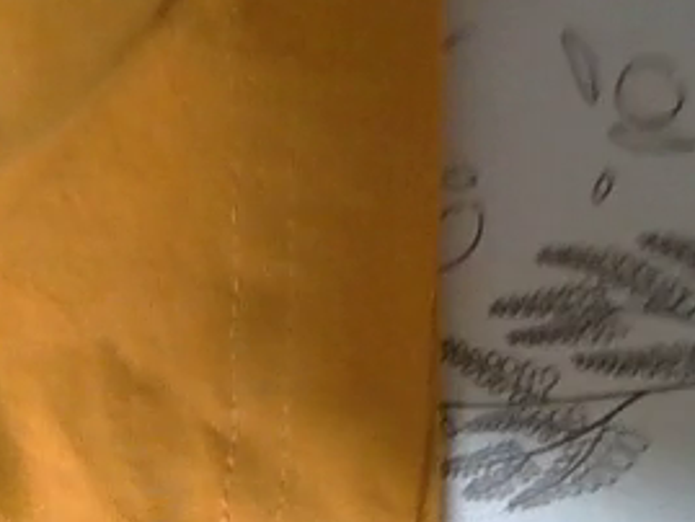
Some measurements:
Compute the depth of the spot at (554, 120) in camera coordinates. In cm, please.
9.9 cm
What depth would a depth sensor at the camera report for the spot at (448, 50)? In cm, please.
10.0 cm
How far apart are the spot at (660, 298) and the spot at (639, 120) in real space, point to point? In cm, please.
1.7 cm
